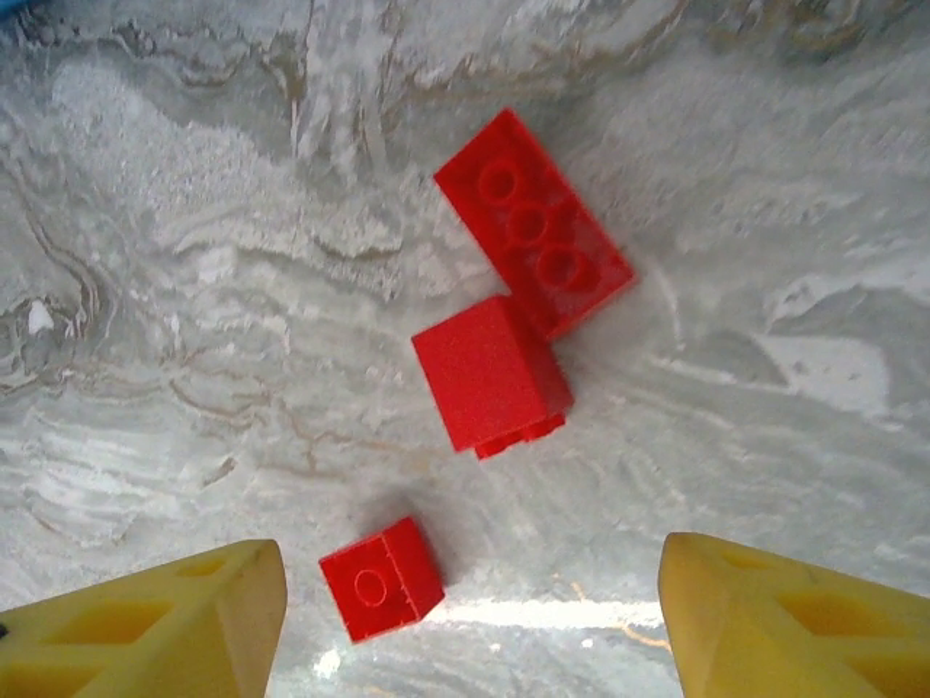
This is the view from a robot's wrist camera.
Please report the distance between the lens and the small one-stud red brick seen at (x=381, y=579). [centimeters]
19.4
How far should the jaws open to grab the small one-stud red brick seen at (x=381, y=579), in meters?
0.037
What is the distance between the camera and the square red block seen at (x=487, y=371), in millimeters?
164
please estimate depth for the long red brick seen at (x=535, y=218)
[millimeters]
170
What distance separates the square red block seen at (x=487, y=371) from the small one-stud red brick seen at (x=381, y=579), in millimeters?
86
